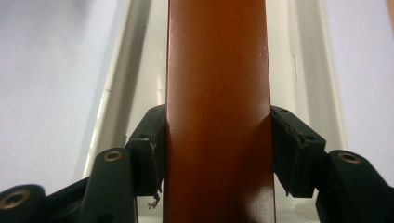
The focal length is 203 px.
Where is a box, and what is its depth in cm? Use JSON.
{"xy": [216, 93], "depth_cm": 8.1}
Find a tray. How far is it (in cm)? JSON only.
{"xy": [304, 70], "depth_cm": 22.7}
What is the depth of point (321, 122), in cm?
19.7
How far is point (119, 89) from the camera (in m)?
0.170
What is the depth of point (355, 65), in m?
0.258
